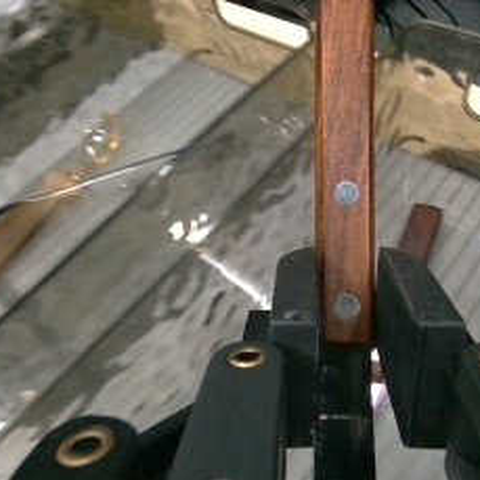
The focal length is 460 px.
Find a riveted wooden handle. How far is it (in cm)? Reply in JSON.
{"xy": [342, 89], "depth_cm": 9.7}
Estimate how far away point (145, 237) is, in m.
0.199
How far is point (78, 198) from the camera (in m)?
0.291
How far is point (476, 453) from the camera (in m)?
0.062
